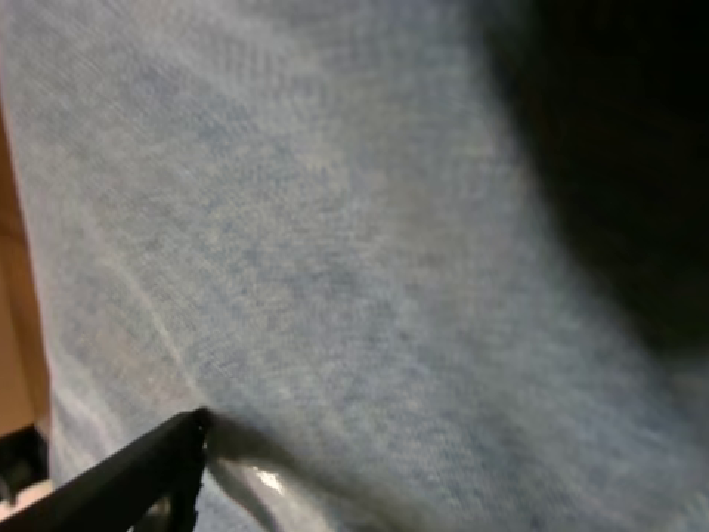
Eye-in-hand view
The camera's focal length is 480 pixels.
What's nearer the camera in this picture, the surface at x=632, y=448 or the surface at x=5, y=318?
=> the surface at x=632, y=448
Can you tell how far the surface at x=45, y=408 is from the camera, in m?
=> approximately 0.376 m
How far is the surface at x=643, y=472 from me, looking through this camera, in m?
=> approximately 0.060 m
